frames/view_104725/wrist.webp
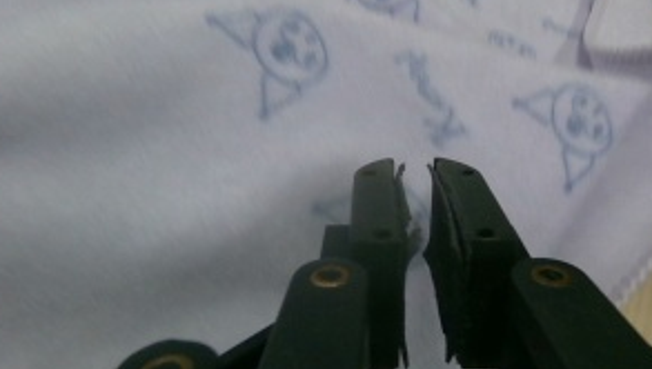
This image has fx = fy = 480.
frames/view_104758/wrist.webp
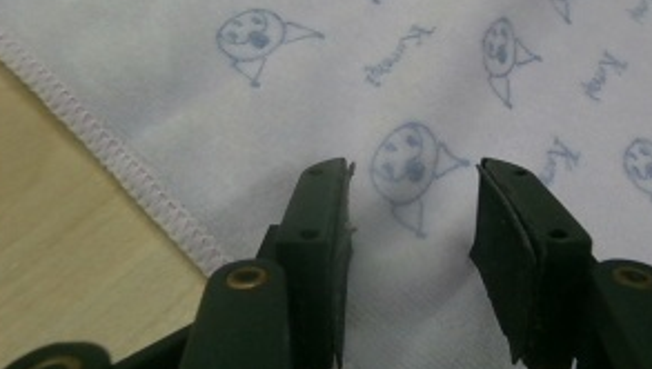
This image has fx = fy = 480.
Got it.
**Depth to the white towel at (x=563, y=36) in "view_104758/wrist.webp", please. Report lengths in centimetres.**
16.7 cm

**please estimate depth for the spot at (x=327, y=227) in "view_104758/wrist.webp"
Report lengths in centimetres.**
7.5 cm

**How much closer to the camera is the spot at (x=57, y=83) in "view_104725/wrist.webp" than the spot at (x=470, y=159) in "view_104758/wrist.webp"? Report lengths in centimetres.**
2.1 cm

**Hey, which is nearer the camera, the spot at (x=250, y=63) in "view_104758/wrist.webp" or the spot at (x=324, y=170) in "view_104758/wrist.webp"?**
the spot at (x=324, y=170) in "view_104758/wrist.webp"

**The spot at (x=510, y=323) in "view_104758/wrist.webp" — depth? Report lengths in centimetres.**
7.9 cm

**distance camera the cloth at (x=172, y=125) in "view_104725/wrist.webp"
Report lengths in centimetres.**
11.2 cm

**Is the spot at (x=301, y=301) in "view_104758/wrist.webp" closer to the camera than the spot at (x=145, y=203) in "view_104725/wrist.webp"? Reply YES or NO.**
YES

